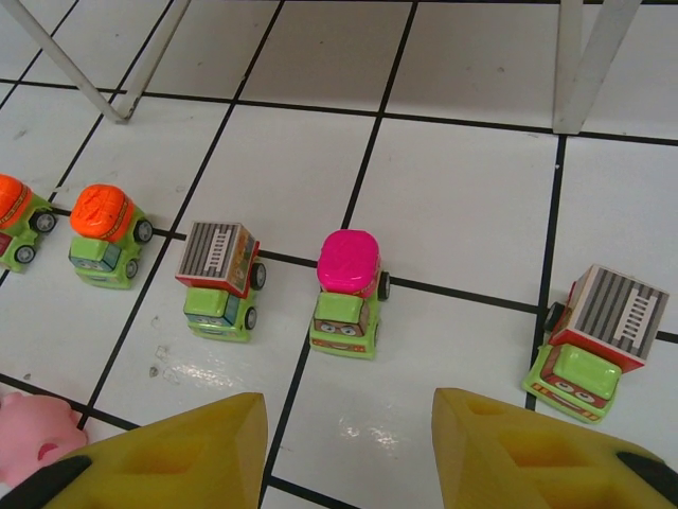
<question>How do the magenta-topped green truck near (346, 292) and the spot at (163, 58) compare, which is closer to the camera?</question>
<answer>I'd say the magenta-topped green truck near (346, 292).</answer>
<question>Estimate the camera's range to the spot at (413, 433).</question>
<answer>Roughly 6.9 inches.</answer>
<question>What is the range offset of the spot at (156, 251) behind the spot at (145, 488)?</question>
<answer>It's 7.2 inches deeper.</answer>
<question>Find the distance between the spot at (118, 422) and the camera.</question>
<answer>It's about 8.0 inches away.</answer>
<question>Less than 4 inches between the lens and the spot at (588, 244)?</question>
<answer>No.</answer>
